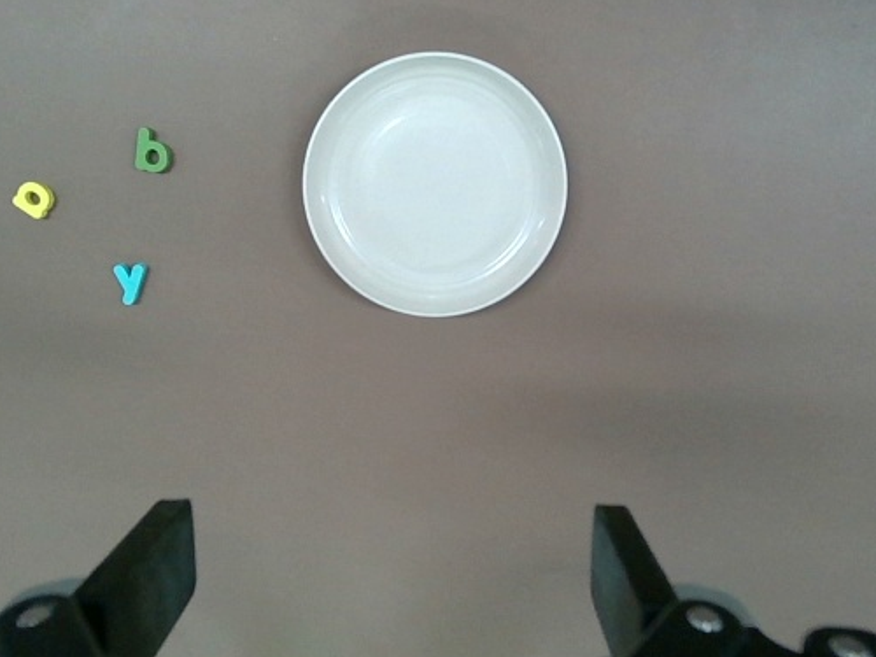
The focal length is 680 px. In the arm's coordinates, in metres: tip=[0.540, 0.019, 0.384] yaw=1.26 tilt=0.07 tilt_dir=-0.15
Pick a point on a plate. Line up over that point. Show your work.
Plate: at (433, 165)
Going straight down, the gripper lands at: (419, 257)
Gap right in the image ≈ 0.012 m
Gap up in the image ≈ 0.072 m
Image right, in the arm's axes = (cos(yaw), sin(yaw)) = (cos(1.26), sin(1.26)) = (0.306, 0.952)
Image up, in the arm's axes = (-sin(yaw), cos(yaw)) = (-0.952, 0.306)
Move = gap right * image right + gap up * image up = 0.012 * (0.306, 0.952) + 0.072 * (-0.952, 0.306) = (-0.065, 0.033) m
Target = tip + move = (0.540, 0.019) + (-0.065, 0.033) = (0.475, 0.052) m
Distance to move = sqrt((-0.065)^2 + 0.033^2) = 0.073 m
Already lined up (within 0.02 m)? 0.073 >= 0.02, so no
